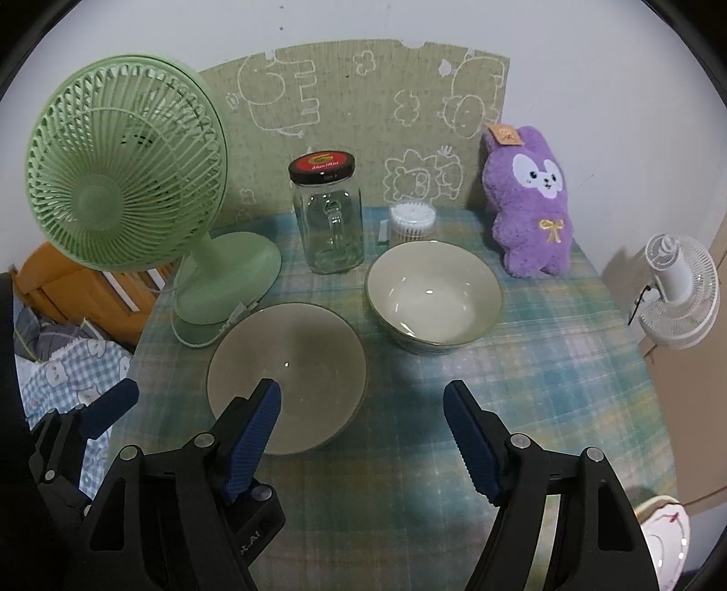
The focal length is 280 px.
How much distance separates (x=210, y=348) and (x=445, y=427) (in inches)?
10.40

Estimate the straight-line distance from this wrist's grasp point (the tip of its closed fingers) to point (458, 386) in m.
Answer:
0.046

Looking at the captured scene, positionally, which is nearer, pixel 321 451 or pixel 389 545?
pixel 389 545

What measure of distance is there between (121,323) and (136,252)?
633 mm

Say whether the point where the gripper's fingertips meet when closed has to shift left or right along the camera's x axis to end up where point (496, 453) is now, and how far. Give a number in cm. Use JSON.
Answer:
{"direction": "right", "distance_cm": 3.9}

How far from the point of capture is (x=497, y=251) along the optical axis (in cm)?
36.7

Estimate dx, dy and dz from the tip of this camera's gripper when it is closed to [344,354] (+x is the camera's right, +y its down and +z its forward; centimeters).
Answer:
(-1.4, -0.3, 8.6)

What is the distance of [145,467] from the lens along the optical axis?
61mm

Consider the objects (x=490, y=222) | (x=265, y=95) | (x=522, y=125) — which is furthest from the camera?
(x=490, y=222)

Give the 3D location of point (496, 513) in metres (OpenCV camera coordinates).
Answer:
(0.114, 0.170, 0.169)

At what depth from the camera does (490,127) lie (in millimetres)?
295

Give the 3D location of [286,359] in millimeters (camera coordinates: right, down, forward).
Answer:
(-66, 43, 239)

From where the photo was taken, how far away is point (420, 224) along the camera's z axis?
297 mm

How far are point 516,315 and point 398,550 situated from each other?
0.904 feet

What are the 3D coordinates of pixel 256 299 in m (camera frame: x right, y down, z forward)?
(-0.127, -0.014, 0.322)

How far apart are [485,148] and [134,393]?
49.7cm

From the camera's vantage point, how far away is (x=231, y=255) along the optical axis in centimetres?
35.6

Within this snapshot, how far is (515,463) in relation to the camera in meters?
0.065

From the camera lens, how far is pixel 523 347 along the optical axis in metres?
0.269

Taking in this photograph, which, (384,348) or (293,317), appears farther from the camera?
(384,348)

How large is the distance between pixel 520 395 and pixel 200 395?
1.076 ft

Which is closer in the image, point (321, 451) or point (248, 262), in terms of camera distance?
point (321, 451)

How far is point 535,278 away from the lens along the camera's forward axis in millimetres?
333

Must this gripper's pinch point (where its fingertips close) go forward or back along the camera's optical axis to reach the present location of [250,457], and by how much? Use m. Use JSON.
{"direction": "back", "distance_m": 0.050}

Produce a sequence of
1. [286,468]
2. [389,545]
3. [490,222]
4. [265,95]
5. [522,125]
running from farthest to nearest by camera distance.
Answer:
1. [490,222]
2. [522,125]
3. [265,95]
4. [286,468]
5. [389,545]

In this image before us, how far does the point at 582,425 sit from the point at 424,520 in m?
0.186

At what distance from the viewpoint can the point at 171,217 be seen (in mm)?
174
